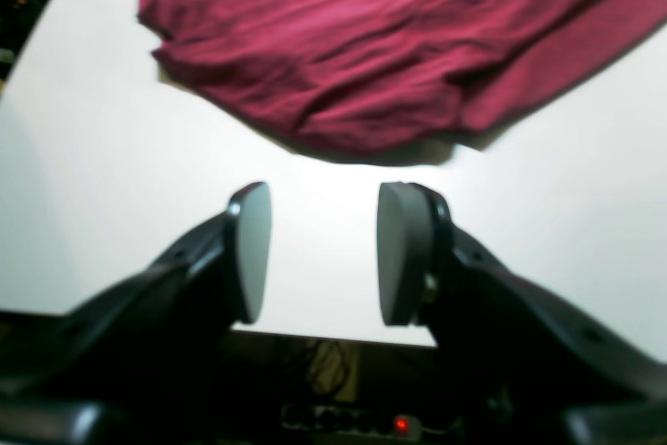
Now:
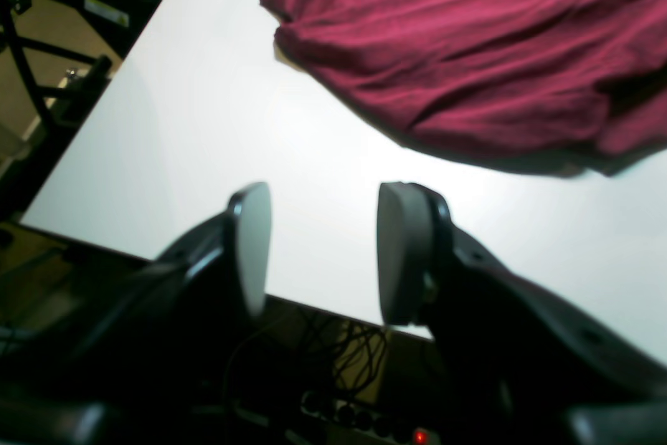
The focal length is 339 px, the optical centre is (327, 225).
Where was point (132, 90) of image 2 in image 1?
[16, 135]
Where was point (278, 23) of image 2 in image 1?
[159, 41]
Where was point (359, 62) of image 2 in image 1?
[238, 74]
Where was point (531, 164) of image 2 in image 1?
[408, 153]
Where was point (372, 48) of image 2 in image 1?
[246, 59]
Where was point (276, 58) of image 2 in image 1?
[160, 79]
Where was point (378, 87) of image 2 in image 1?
[260, 97]
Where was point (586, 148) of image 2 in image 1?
[453, 130]
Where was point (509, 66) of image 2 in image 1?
[372, 62]
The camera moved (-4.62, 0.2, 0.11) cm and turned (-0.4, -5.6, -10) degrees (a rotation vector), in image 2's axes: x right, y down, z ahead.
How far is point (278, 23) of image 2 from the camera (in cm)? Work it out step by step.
Same point in image 1: (159, 41)
Lens distortion: small
Without the rotation = (159, 41) rotated by (0.4, 5.6, 10) degrees = (231, 22)
Disparity in x = 231 - 278 = -47 px
Pixels from centre = 231 - 327 = -96 px
Depth = (focal length × move right - pixels from centre × move ahead) / disparity = (339 × (-4.62) - (-96) × 0.11) / (-47) = (-1566.18 - (-10.56)) / (-47) = -1555.62 / (-47) = 33.1 cm
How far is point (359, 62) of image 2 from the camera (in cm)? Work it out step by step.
Same point in image 1: (238, 74)
Lens distortion: small
Without the rotation = (238, 74) rotated by (0.4, 5.6, 10) degrees = (299, 64)
Disparity in x = 299 - 359 = -60 px
Pixels from centre = 299 - 327 = -28 px
Depth = (focal length × move right - pixels from centre × move ahead) / disparity = (339 × (-4.62) - (-28) × 0.11) / (-60) = (-1566.18 - (-3.08)) / (-60) = -1563.1 / (-60) = 26.1 cm
